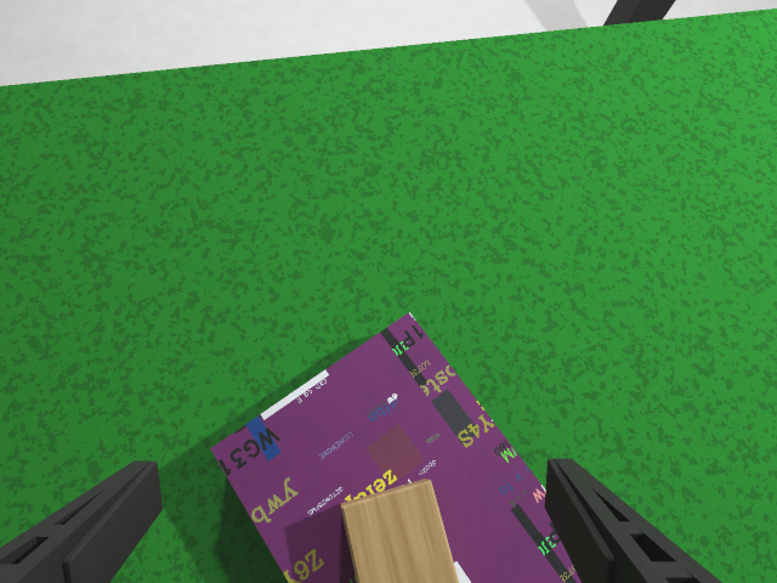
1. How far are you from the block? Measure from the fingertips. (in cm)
11.6 cm
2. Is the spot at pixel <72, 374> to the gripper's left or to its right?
Left
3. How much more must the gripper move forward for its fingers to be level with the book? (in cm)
12.3 cm
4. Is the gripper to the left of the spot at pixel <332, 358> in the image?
No
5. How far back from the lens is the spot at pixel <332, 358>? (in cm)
29.5 cm
